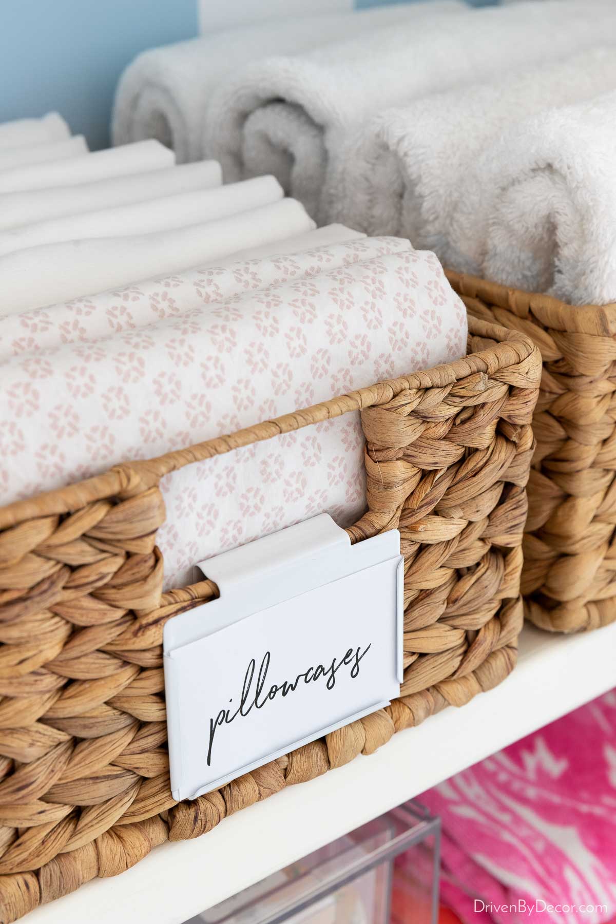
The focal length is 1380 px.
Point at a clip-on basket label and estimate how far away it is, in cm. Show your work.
Location: (283, 650)
Edges: (172, 788), (396, 531)
Size in the image = sqrt((396 - 172)^2 + (788 - 531)^2) = 341 px
Actual size ≈ 10.0 cm
Distance = focal length * actual size / size in the image = 1380 * 10.0 / 341 = 40.5 cm
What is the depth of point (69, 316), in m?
0.40
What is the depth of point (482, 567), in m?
0.45
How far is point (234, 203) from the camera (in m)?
0.48
